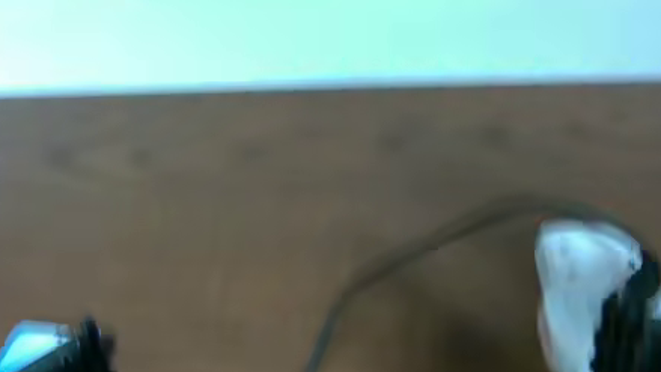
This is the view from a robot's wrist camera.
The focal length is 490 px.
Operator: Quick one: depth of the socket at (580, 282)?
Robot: Roughly 0.296m.
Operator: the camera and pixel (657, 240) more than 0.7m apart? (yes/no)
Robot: No.
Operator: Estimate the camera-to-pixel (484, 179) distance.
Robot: Roughly 0.409m.
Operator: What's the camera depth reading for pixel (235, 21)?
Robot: Roughly 0.480m.
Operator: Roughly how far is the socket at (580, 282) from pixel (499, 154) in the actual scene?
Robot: Roughly 0.158m.
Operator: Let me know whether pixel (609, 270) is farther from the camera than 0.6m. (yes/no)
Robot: No.
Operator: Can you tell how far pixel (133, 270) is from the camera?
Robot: Roughly 0.380m.
